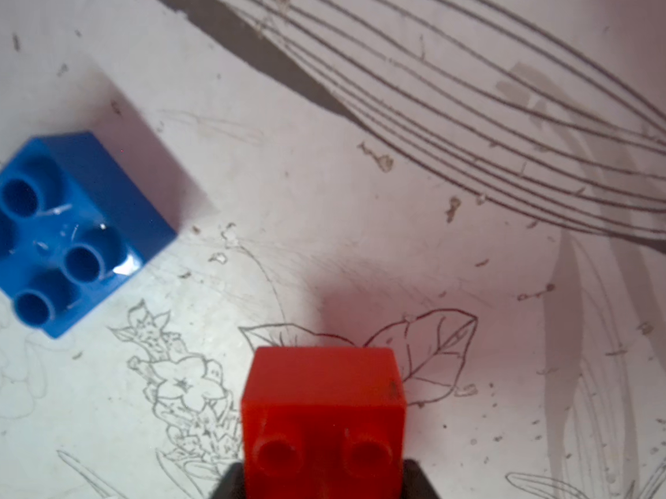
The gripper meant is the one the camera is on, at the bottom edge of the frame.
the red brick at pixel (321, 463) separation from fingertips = 0.9 inches
